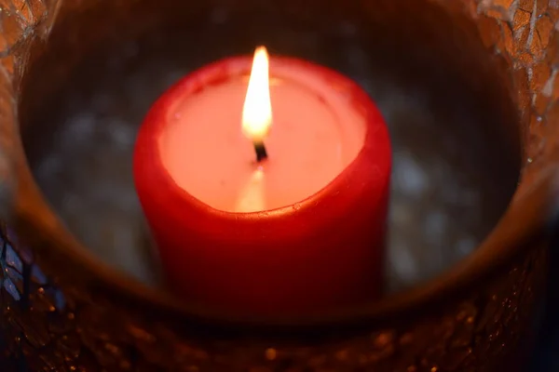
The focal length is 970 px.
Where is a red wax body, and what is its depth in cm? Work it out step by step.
Pixel: (275, 237)
Endpoints: (139, 196), (383, 243)
Size in the image = sqrt((383 - 139)**2 + (243 - 196)**2) = 248 px
Real size ~ 5.3 cm
Depth = focal length * real size / size in the image = 970 * 5.3 / 248 = 20.7 cm
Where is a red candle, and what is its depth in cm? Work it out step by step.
Pixel: (266, 187)
Endpoints: (188, 75), (348, 304)
Size in the image = sqrt((348 - 188)**2 + (304 - 75)**2) = 279 px
Real size ~ 6.2 cm
Depth = focal length * real size / size in the image = 970 * 6.2 / 279 = 21.6 cm
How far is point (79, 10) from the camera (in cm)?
24.5
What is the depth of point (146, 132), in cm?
21.6
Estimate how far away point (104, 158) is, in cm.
26.8
